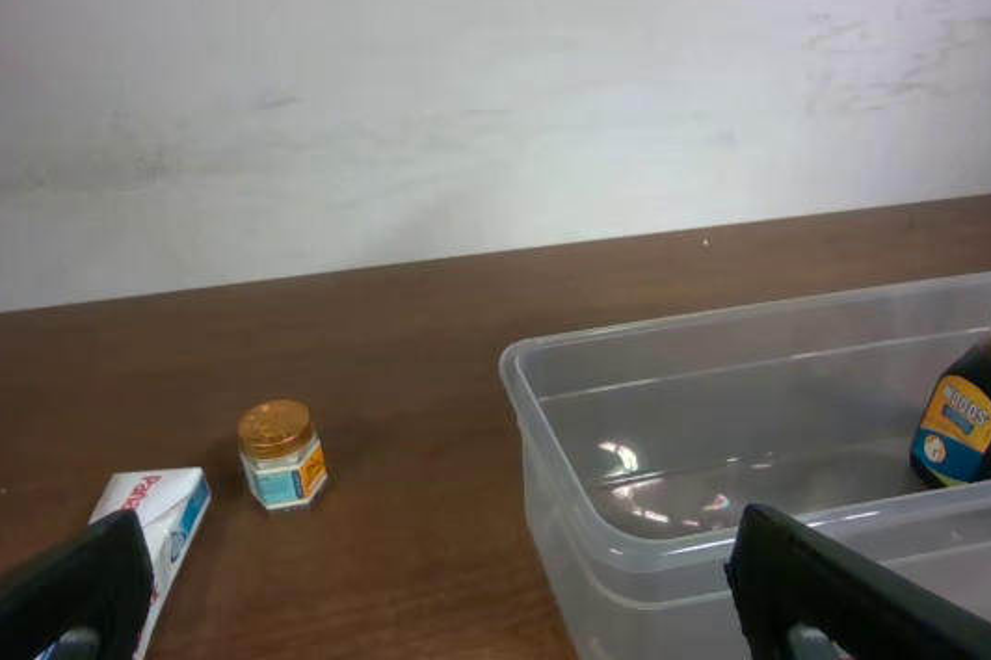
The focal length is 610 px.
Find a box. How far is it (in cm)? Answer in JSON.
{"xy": [694, 415], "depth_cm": 32.2}
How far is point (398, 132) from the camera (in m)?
0.573
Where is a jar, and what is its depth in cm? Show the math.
Position in the image: (281, 454)
Edges: (268, 402), (294, 507)
Apparent span = sqrt((294 - 268)**2 + (507 - 402)**2) = 108 px
Real span ~ 5.9 cm
Distance = focal length * real span / apparent span = 610 * 5.9 / 108 = 33.3 cm
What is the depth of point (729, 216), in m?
0.672
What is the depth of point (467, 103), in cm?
57.2
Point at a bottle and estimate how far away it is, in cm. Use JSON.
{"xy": [975, 445], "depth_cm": 28.9}
